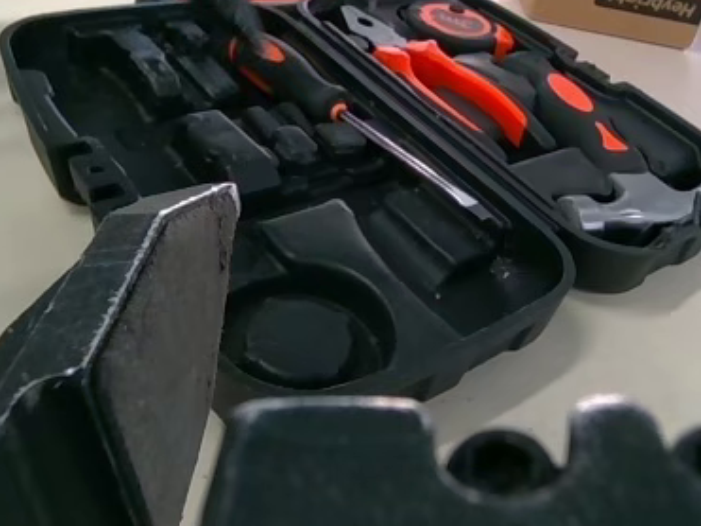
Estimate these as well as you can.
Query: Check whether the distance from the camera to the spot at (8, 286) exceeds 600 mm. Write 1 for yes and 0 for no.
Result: 0
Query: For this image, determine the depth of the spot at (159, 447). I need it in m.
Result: 0.073 m
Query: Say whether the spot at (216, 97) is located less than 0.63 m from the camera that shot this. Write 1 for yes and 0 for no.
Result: 1
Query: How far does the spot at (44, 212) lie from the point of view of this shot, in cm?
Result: 29.1 cm
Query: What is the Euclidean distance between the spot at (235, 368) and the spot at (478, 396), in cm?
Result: 8.4 cm
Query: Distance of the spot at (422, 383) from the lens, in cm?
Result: 22.6 cm
